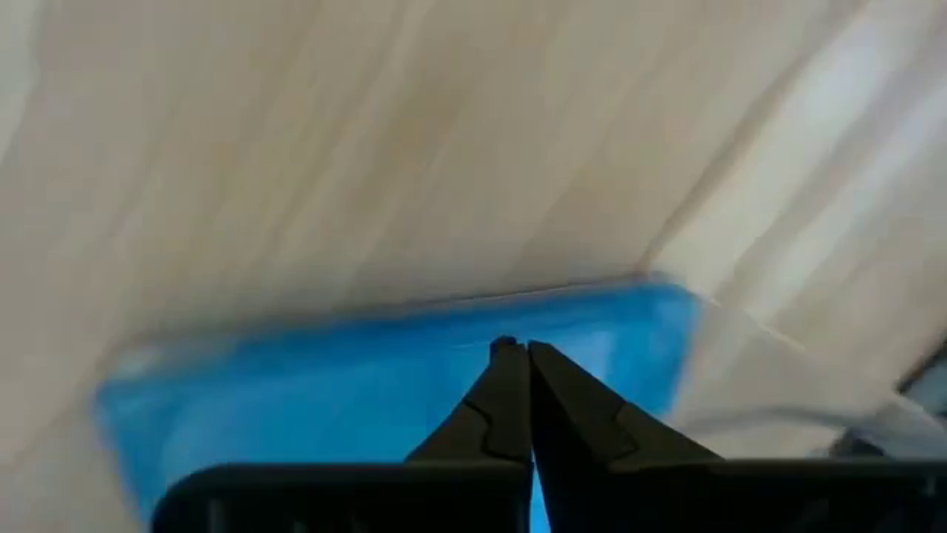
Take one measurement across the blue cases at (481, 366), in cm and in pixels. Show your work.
True span ≈ 23.4 cm
Endpoints: (112, 443), (694, 323)
Span in the image = √((694 - 112)² + (443 - 323)²) = 594 px
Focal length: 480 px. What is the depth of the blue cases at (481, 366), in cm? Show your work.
Depth = focal length × true span / span in the image = 480 × 23.4 / 594 = 18.9 cm
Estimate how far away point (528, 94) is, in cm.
15.3
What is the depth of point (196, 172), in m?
0.135
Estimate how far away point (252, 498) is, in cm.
3.6
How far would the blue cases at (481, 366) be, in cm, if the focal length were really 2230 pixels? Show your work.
Depth = focal length × true span / span in the image = 2230 × 23.4 / 594 = 87.8 cm
